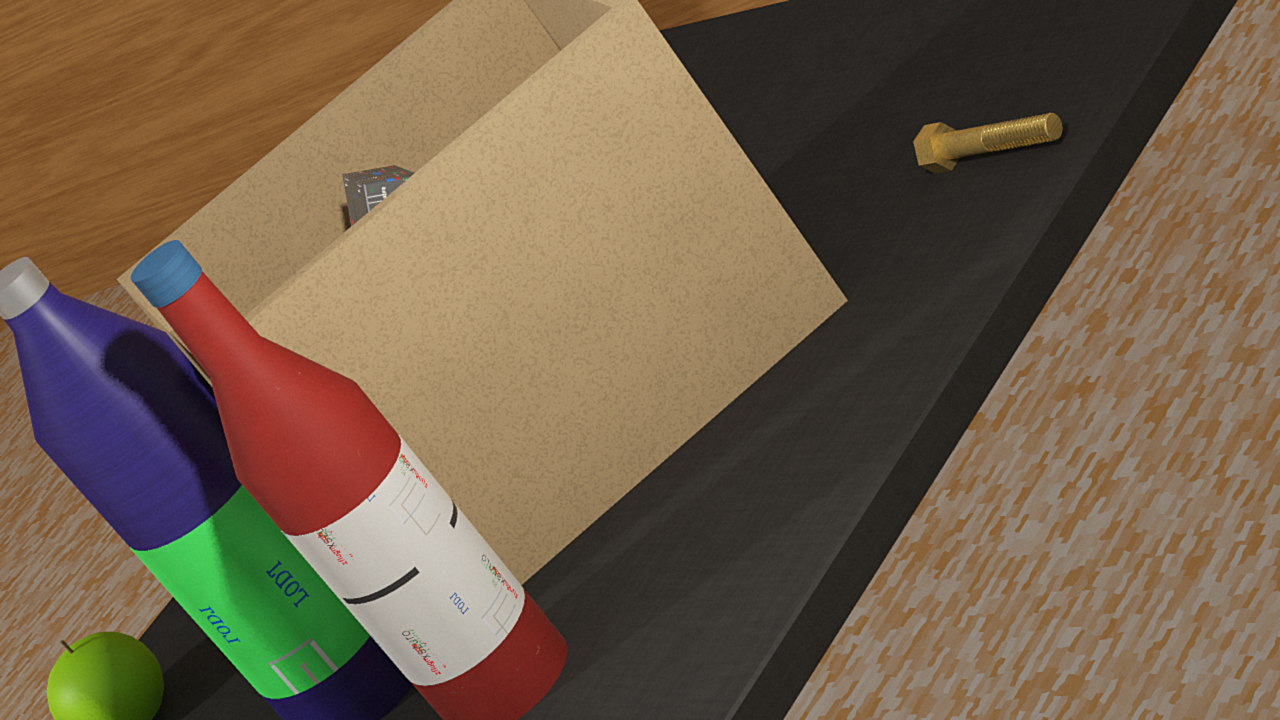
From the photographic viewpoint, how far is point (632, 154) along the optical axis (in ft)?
5.067

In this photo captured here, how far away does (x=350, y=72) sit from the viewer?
4.754 metres

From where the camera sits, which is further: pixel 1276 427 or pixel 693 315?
pixel 1276 427

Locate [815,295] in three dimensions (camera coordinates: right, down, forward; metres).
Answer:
(0.098, -0.036, 1.608)

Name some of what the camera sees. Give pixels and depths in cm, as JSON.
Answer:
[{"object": "bolt", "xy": [1005, 135], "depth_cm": 162.3}]

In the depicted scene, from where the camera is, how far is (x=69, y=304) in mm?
1470

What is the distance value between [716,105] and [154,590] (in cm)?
243.5

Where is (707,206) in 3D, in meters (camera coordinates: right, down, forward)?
(0.037, -0.084, 1.569)

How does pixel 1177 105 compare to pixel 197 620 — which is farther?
pixel 1177 105

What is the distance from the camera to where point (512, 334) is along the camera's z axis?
1.543 metres

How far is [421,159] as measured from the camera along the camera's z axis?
170.1 centimetres

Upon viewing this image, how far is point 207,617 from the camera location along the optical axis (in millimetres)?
1526

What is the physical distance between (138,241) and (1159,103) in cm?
380.6

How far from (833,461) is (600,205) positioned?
190 mm

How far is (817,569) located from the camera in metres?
1.420

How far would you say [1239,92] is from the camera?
3.480 metres

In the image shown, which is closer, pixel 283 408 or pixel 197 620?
pixel 283 408

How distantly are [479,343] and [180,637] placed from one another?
1.192 feet
